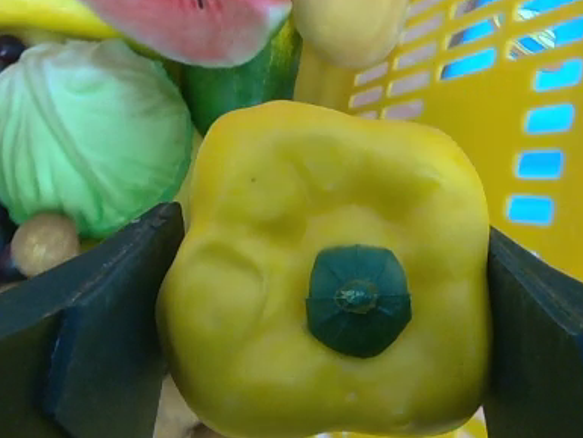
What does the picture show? It shows a yellow toy pepper held between dark gripper fingers, above other toy produce in a yellow plastic basket.
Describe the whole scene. A gripper with dark fingers holds a yellow toy bell pepper with a dark green stem. Behind it are other toy foods, including a pale green cabbage and a slice of watermelon. On the right is the yellow side of a plastic basket with rows of holes in it.
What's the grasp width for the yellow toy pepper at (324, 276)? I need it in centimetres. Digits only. 6.1
